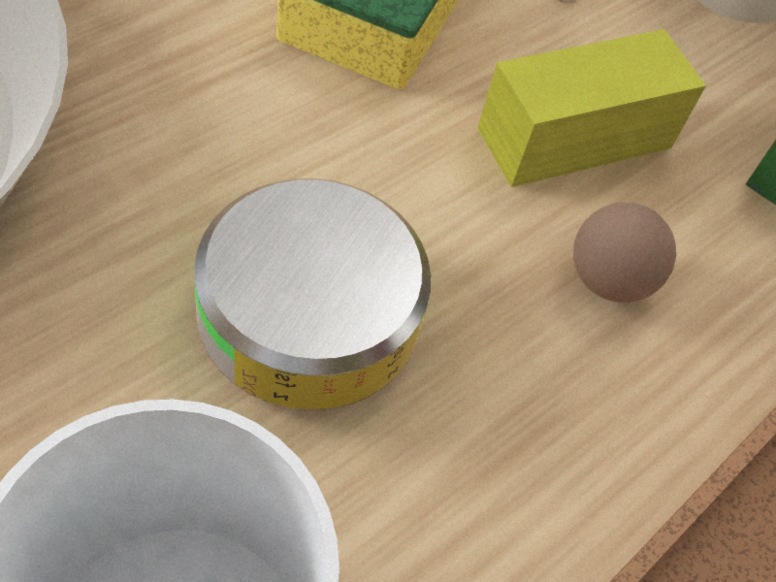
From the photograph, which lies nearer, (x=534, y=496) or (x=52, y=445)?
(x=52, y=445)

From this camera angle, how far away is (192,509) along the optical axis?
31.1cm

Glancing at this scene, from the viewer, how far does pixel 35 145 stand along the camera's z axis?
35.3 centimetres

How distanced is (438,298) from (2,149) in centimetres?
18.6

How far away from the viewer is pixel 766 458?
0.371 meters

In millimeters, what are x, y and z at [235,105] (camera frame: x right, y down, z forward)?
(-67, -82, 436)

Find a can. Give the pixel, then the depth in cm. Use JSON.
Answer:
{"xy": [310, 293], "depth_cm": 34.6}

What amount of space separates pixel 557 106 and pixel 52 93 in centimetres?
19.7

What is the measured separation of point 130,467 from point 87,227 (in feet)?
0.472

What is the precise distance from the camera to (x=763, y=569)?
34.7cm

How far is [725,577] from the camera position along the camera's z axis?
1.126ft

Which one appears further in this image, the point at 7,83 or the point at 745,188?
the point at 745,188

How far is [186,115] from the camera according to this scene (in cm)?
42.9

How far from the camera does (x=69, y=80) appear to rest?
43.1cm

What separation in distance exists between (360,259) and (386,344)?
0.116 ft

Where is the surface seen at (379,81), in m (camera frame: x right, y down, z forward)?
(-0.004, -0.095, 0.452)

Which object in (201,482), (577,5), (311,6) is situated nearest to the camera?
(201,482)

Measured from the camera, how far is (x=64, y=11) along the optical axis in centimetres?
45.4
